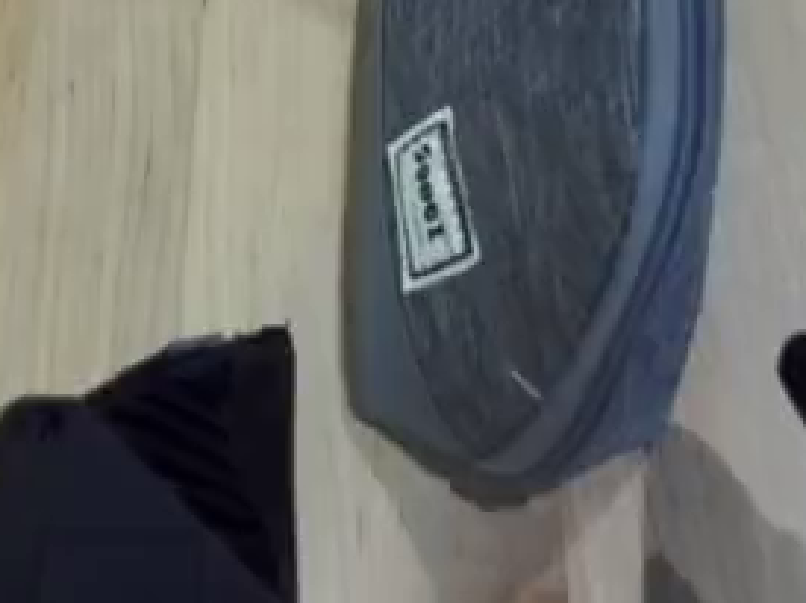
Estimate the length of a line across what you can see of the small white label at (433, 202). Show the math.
Physical size ~ 3.7 cm
Endpoints: (425, 118), (441, 279)
Size in the image = sqrt((441 - 425)**2 + (279 - 118)**2) = 162 px
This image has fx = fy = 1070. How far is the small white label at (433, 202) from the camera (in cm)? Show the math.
Distance from the camera = focal length * physical size / size in the image = 1070 * 3.7 / 162 = 24.4 cm
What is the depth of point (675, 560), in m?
0.248
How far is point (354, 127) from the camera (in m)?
0.290
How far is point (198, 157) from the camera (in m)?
0.282
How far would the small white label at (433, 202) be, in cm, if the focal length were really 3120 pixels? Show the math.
Distance from the camera = focal length * physical size / size in the image = 3120 * 3.7 / 162 = 71.3 cm
